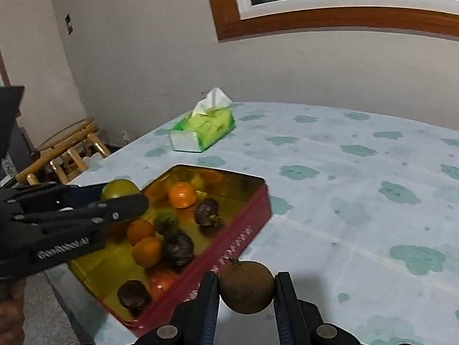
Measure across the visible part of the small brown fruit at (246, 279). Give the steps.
Actual span: about 2.4 cm
Endpoints: (246, 260), (246, 314)
Span in the image = 314 - 260 = 54 px
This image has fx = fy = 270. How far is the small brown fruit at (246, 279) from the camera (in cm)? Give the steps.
Distance from the camera = focal length * actual span / span in the image = 270 * 2.4 / 54 = 12.0 cm
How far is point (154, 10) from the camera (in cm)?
106.7
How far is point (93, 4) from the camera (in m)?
1.314
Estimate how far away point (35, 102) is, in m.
1.965
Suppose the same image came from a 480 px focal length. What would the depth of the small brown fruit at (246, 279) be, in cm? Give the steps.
Distance from the camera = focal length * actual span / span in the image = 480 * 2.4 / 54 = 21.3 cm
